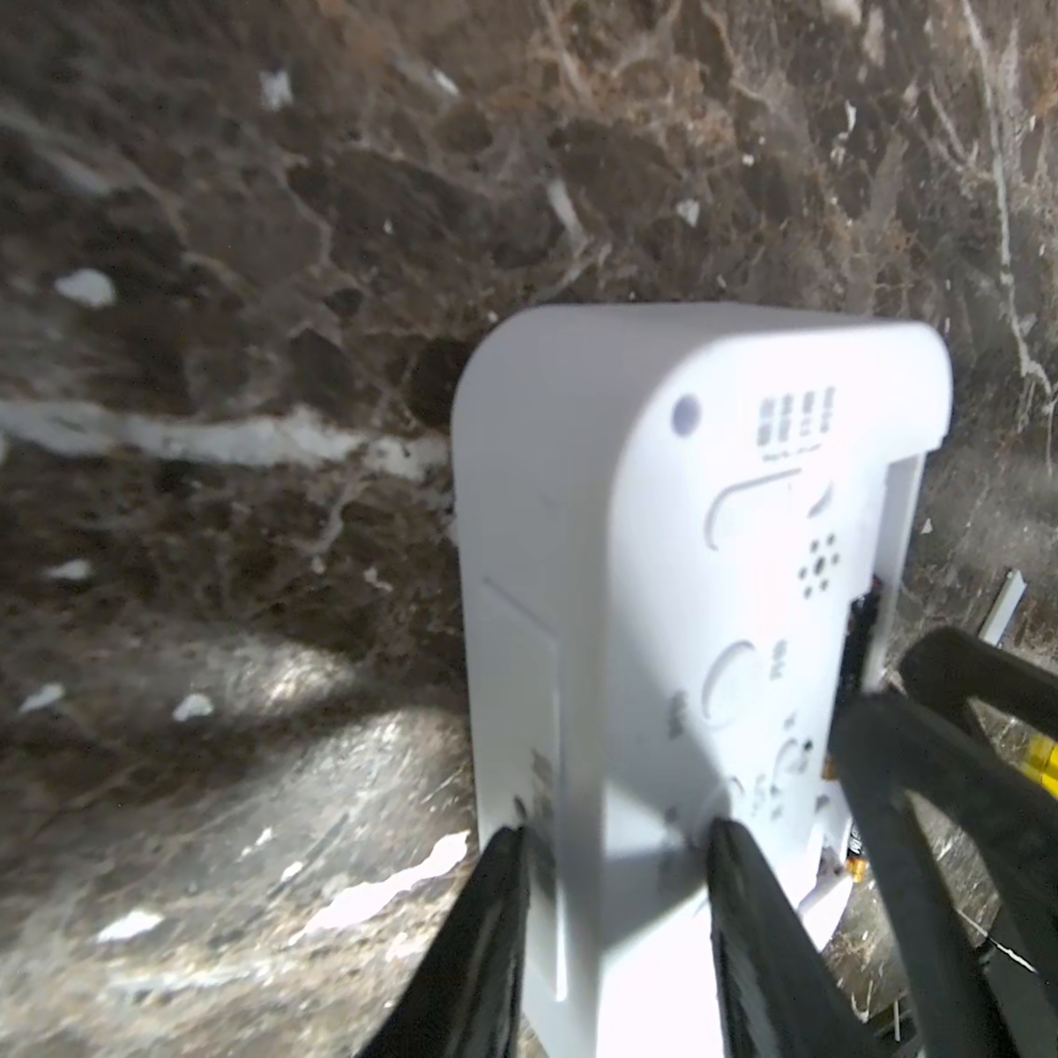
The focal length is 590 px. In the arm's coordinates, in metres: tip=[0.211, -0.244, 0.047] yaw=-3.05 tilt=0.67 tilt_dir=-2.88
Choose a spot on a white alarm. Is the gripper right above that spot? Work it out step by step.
White alarm: pixel (655, 567)
Going straight down, the gripper lands at: (608, 849)
Offset right in the image ≈ -0.001 m
Offset up in the image ≈ 0.051 m
Image right, in the arm's axes = (cos(yaw), sin(yaw)) = (cos(-3.05), sin(-3.05)) = (-0.996, -0.091)
Image up, in the arm's axes = (-sin(yaw), cos(yaw)) = (0.091, -0.996)
Move = offset right × image right + offset up × image up = -0.001 × (-0.996, -0.091) + 0.051 × (0.091, -0.996) = (0.006, -0.051) m
Goal = tip + move = (0.211, -0.244) + (0.006, -0.051) = (0.217, -0.295) m
Length of the move = √(0.006² + (-0.051)²) = 0.051 m
Lined up (within 0.02 m)? 0.051 ≥ 0.02, so no
